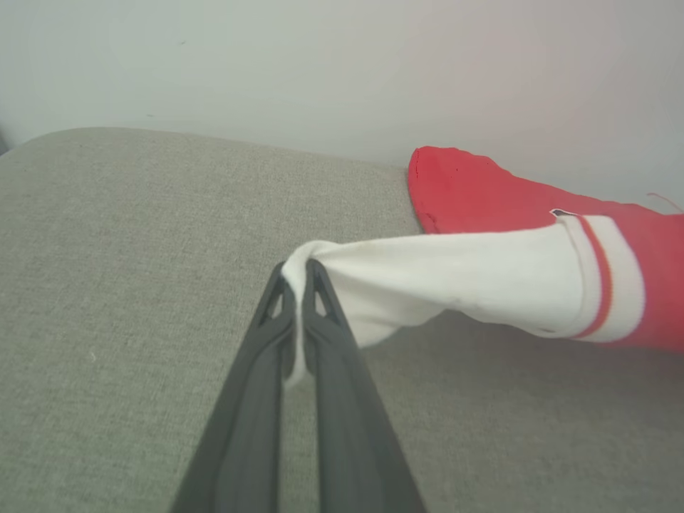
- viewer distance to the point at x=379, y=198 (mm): 314
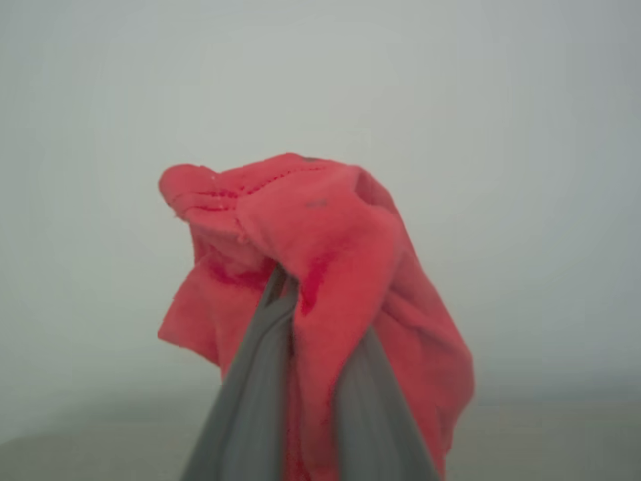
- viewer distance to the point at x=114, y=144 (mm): 423
